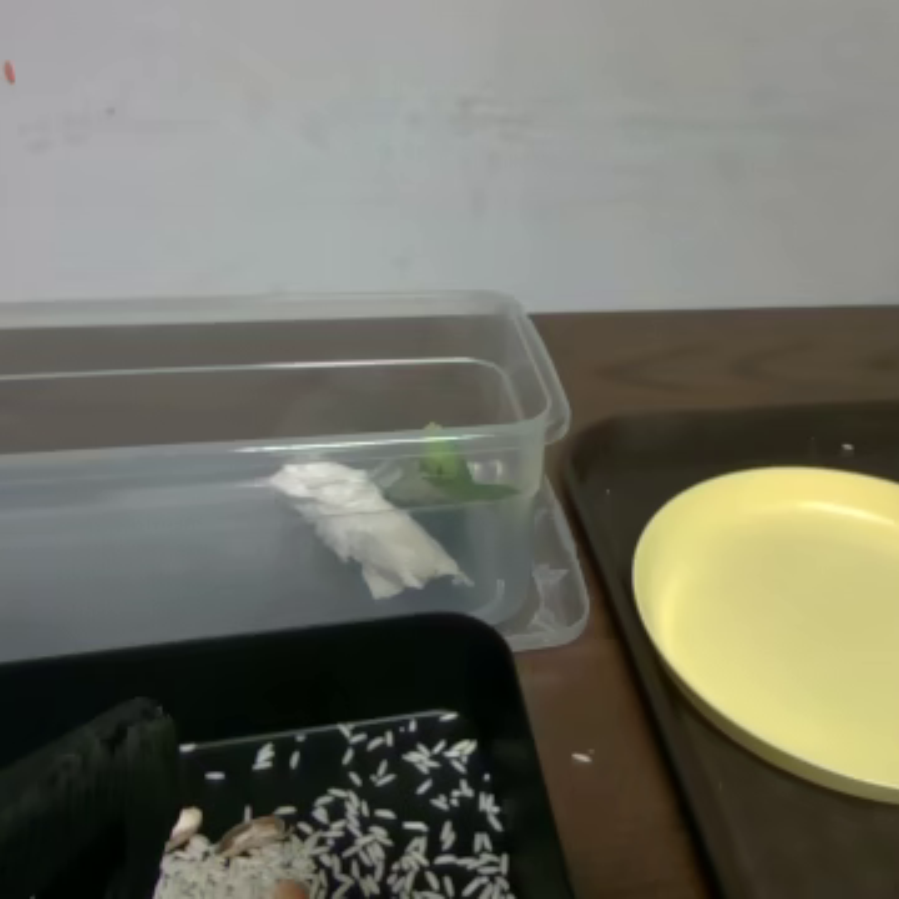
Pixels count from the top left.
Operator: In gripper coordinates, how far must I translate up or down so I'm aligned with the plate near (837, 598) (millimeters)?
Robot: In the end effector's frame, the vertical correction needed to align with the plate near (837, 598) is 144 millimeters down.
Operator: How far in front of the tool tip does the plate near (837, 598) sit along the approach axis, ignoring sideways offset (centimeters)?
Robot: It's 22 centimeters.
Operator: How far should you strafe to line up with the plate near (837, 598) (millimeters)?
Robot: 131 millimeters to the right to line up with the plate near (837, 598).
